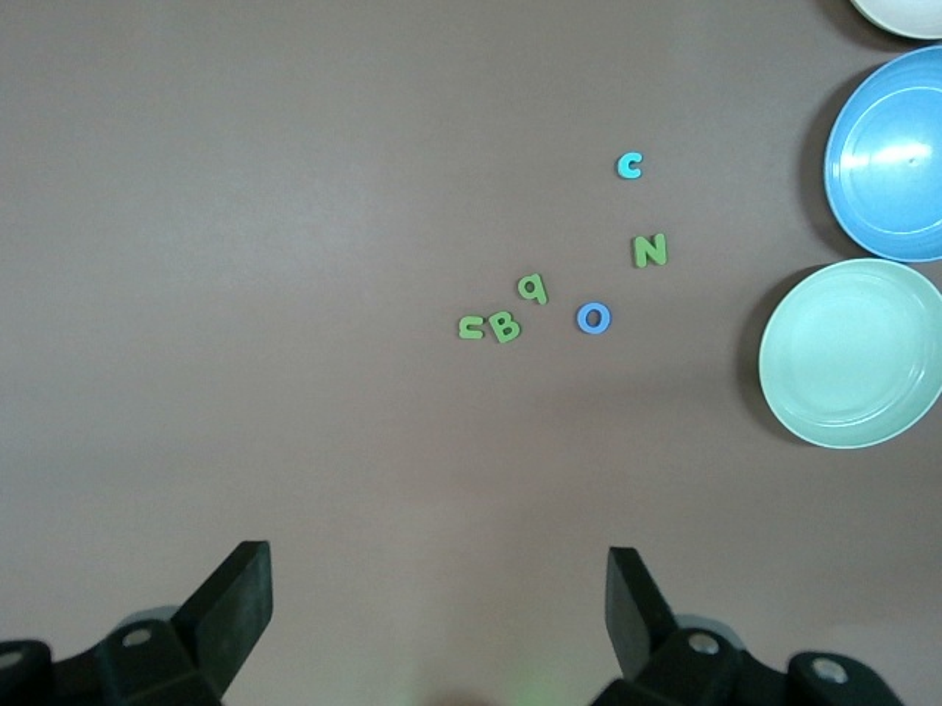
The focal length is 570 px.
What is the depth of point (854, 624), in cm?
66.2
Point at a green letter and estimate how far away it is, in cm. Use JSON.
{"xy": [532, 287], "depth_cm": 59.8}
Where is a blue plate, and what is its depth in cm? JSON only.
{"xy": [885, 146], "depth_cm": 55.8}
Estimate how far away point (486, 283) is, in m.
0.596
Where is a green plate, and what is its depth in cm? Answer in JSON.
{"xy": [851, 341], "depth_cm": 59.3}
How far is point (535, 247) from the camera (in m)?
0.589
